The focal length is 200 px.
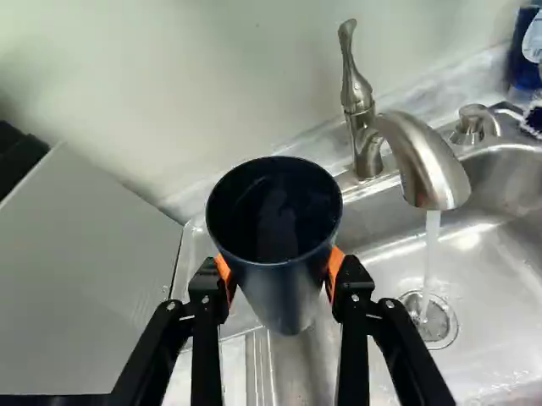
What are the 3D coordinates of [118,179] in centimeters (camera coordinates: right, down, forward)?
(-38.5, -7.8, 48.5)

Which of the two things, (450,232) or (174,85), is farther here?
(450,232)

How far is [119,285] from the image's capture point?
34.7cm

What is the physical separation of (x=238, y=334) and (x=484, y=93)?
68.4cm

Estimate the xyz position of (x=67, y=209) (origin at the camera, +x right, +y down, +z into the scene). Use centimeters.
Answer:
(-33.4, -0.4, 31.4)

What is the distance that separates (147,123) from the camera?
0.402 m

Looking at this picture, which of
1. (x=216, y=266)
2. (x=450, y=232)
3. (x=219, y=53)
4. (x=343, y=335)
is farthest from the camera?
(x=450, y=232)

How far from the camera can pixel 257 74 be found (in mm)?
363

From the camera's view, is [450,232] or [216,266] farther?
[450,232]

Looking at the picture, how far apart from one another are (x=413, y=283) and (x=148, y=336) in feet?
1.776

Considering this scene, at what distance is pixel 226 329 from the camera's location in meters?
0.362

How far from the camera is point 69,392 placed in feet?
0.780

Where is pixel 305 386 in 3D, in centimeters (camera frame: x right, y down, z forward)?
(4.8, 31.4, 36.3)

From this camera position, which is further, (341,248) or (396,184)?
(341,248)

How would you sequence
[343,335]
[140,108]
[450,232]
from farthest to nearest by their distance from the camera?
[450,232]
[140,108]
[343,335]

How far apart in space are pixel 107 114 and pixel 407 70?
0.586 meters

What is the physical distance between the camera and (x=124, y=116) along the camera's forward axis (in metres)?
0.385

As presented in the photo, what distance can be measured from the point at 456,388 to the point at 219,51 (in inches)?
28.21

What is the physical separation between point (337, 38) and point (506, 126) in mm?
357

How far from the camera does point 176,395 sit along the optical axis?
34.1 cm

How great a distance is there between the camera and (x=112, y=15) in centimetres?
27.9

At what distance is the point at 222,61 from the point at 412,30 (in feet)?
1.103

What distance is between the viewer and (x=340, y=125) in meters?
0.436
